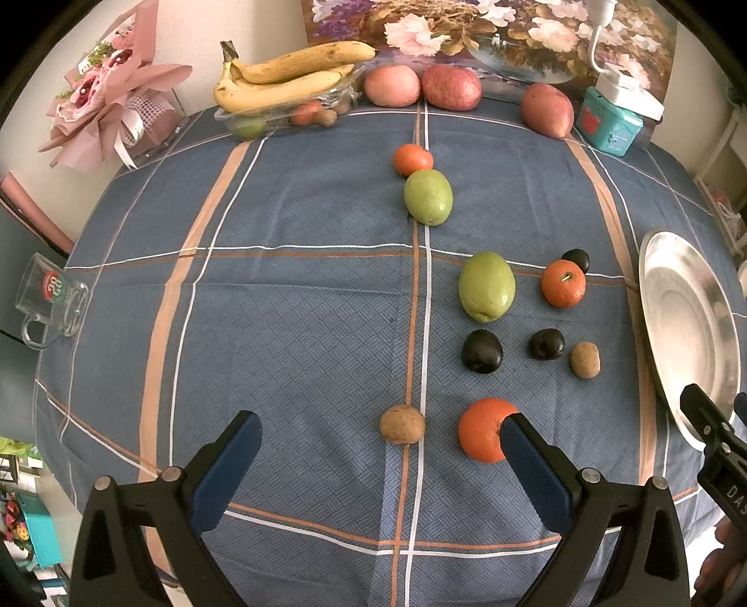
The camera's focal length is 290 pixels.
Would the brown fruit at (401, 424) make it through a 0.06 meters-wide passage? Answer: Yes
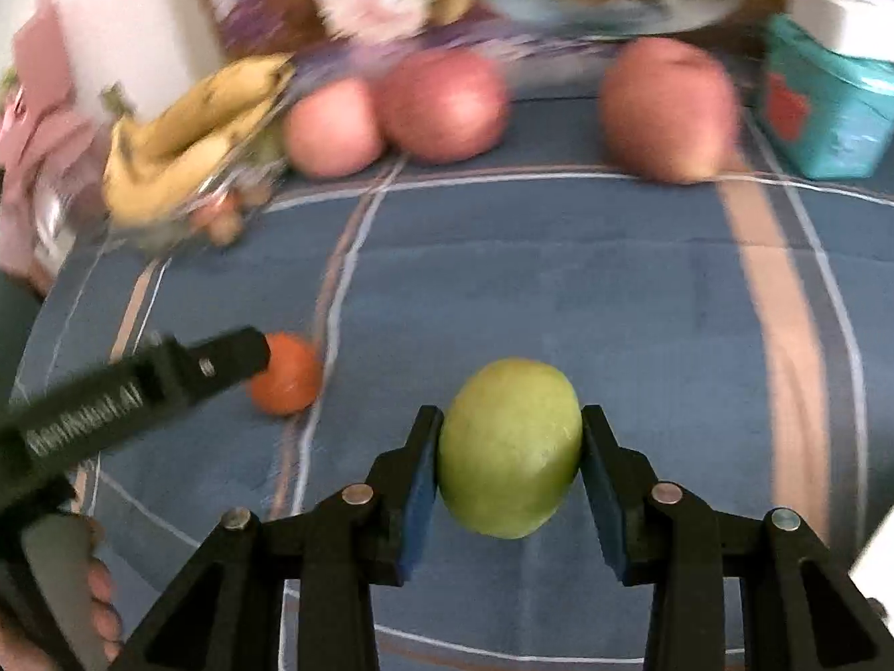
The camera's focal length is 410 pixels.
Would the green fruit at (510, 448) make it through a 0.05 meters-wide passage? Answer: Yes
